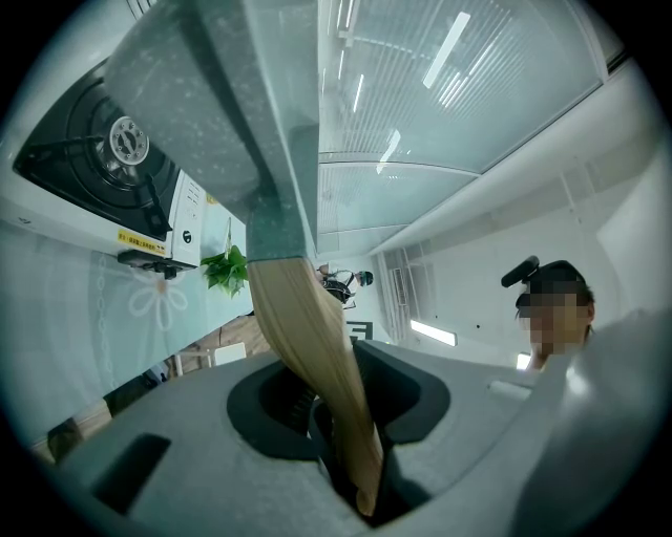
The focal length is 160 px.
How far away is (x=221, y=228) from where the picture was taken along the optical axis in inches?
17.51

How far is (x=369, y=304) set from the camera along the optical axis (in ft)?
13.369

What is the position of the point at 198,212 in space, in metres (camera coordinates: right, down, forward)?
(-0.272, -0.105, 0.247)

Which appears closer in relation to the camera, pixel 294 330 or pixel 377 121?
pixel 294 330

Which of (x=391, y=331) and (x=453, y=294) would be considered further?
(x=391, y=331)

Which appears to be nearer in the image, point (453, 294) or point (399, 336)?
point (453, 294)

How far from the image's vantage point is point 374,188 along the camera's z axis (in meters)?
0.998

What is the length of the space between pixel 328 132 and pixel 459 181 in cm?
106.0

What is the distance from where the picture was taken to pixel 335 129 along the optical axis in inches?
20.52

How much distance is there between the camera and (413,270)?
3568 mm

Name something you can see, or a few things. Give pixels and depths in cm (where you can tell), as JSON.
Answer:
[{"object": "black burner", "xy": [118, 142]}, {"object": "speckled pan", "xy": [210, 94]}, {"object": "handle", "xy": [316, 357], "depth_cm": 6.8}]

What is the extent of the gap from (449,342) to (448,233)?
1806 millimetres

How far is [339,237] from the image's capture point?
2.117 metres

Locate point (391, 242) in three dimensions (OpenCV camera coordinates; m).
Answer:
(1.010, -0.427, 2.883)

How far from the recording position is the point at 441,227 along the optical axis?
86.03 inches

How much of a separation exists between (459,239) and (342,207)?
2224 mm

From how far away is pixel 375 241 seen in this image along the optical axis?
2.750m

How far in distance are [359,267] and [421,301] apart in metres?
1.718
